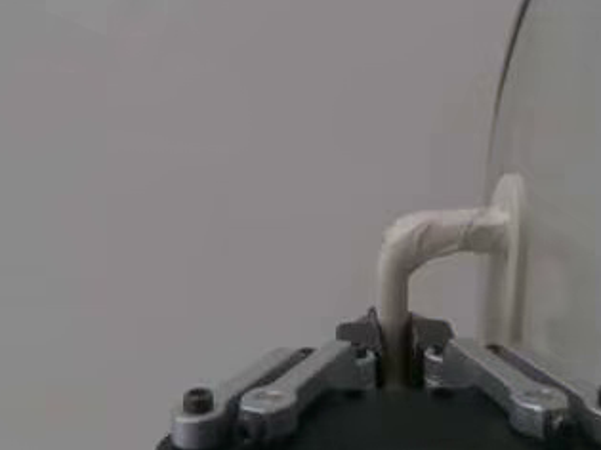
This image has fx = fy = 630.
<question>Between pixel <271, 204> and pixel <191, 286>, how far is it?
A) 20.9 centimetres
B) 43.4 centimetres
C) 4.9 centimetres
D) 10.1 centimetres</question>
<answer>D</answer>
<question>Tell me how far into the scene pixel <271, 204> sits, measured from the camera.
A) 114.7 centimetres
B) 52.5 centimetres
C) 548.4 centimetres
D) 250.9 centimetres</question>
<answer>B</answer>
<question>How much distance separates the camera from pixel <380, 29>?
A) 48.4 centimetres
B) 29.5 centimetres</question>
<answer>A</answer>
<question>From the camera, how far is pixel <191, 286>?
A) 227.2 centimetres
B) 55.1 centimetres
C) 111.9 centimetres</question>
<answer>B</answer>
<question>In terms of depth, which comes first from the camera: pixel <73, 338> or pixel <332, 31>?
A) pixel <332, 31>
B) pixel <73, 338></question>
<answer>A</answer>
